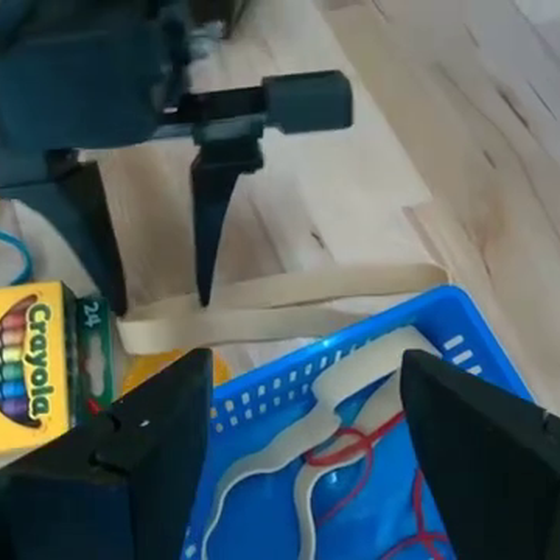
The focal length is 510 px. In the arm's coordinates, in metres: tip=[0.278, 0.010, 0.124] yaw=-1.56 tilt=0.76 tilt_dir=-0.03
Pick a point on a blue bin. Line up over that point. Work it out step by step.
Blue bin: pixel (265, 399)
Where the gripper would land: (272, 439)
Gap right in the image ≈ -0.004 m
Gap up in the image ≈ 0.014 m
Image right, in the arm's axes = (cos(yaw), sin(yaw)) = (cos(-1.56), sin(-1.56)) = (0.011, -1.000)
Image up, in the arm's axes = (-sin(yaw), cos(yaw)) = (1.000, 0.011)
Move = gap right * image right + gap up * image up = -0.004 * (0.011, -1.000) + 0.014 * (1.000, 0.011) = (0.014, 0.004) m
Goal = tip + move = (0.278, 0.010) + (0.014, 0.004) = (0.292, 0.014) m
Length of the move = sqrt(0.014^2 + 0.004^2) = 0.015 m
Lined up before the move (within 0.02 m)? 0.015 < 0.02, so yes
